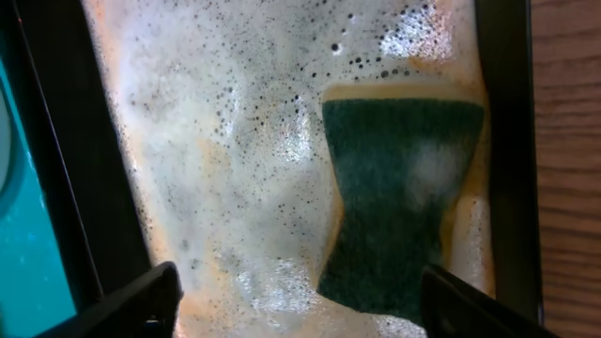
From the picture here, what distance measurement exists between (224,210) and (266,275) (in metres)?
0.040

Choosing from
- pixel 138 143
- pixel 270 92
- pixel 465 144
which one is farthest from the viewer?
pixel 138 143

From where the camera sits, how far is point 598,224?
4.66 inches

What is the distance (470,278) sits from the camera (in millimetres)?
127

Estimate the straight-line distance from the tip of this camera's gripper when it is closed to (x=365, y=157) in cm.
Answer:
4.9

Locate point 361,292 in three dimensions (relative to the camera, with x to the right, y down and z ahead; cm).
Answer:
(2.6, 5.1, 12.3)

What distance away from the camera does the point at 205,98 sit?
0.483 ft

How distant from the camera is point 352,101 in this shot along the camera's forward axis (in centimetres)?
10.8

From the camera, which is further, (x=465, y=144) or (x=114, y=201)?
(x=114, y=201)

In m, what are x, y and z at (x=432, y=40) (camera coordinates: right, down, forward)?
(0.051, -0.048, 0.114)

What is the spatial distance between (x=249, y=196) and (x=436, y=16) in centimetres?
11.1

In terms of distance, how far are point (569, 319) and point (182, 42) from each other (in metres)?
0.211

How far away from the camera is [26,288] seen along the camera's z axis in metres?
0.237

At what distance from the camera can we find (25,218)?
0.722ft

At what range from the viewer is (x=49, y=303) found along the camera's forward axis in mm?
233

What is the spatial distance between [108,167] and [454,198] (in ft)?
0.562

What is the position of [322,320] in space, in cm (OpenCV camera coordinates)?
(1.3, 7.7, 15.3)

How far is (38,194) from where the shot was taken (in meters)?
0.211

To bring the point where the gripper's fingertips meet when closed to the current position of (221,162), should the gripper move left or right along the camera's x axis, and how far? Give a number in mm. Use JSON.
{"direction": "left", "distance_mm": 38}

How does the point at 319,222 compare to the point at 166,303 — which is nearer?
the point at 166,303

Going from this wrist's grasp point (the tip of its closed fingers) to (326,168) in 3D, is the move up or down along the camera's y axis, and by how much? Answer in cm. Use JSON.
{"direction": "up", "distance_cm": 3.5}

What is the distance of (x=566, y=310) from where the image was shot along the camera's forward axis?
0.128 meters

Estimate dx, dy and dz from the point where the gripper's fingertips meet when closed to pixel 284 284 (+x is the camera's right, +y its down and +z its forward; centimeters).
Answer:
(-0.7, 2.5, 6.2)

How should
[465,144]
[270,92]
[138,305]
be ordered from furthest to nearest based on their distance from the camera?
[270,92]
[465,144]
[138,305]

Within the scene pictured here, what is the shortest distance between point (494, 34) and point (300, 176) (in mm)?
93

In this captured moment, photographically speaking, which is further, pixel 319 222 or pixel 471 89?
pixel 319 222

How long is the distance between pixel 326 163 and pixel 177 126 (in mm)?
79
